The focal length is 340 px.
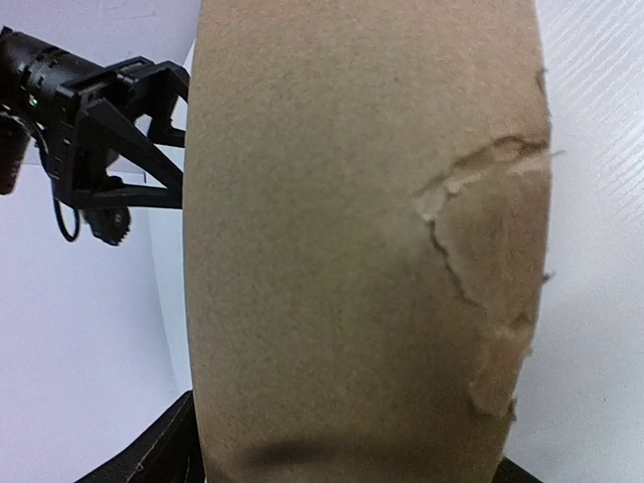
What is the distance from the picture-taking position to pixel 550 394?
0.113 m

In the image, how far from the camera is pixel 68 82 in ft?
0.485

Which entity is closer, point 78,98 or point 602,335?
point 602,335

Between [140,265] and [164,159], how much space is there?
576 mm

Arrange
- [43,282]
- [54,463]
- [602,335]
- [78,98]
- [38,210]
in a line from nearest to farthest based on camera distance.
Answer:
[602,335], [78,98], [54,463], [43,282], [38,210]

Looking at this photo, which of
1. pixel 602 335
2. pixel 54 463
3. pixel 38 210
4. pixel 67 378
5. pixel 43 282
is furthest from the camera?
pixel 38 210

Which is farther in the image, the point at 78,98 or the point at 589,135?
the point at 78,98

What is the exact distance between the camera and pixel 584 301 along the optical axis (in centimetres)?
10.7

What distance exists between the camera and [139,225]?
703 mm

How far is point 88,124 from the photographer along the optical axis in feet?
0.461

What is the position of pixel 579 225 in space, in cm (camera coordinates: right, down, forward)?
(10.8, -0.4, 11.0)

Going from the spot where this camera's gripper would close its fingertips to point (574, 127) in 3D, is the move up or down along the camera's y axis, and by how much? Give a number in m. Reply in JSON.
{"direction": "up", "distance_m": 0.098}

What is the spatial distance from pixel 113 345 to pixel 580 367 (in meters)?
0.654

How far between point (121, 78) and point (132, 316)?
53.1 centimetres

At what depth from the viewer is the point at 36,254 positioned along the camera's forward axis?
0.528 metres

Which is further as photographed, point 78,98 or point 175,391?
point 175,391

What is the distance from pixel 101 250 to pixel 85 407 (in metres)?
0.319

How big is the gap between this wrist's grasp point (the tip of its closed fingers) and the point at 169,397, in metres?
0.565

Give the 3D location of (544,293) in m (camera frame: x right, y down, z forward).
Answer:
(0.098, 0.025, 0.121)

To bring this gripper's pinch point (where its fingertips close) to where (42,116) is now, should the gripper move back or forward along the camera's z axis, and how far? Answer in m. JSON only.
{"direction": "forward", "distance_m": 0.067}

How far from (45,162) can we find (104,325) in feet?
1.606

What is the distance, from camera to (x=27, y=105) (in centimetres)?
16.1

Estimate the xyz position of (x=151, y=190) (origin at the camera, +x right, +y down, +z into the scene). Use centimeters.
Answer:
(-9.0, -2.5, 17.8)

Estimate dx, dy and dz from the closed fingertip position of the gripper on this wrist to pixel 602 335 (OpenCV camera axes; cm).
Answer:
(11.6, -1.3, 0.6)

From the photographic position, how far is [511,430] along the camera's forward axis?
12.4cm

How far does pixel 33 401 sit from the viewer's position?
1.278ft

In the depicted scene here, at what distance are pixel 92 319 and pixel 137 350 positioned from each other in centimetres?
10.5
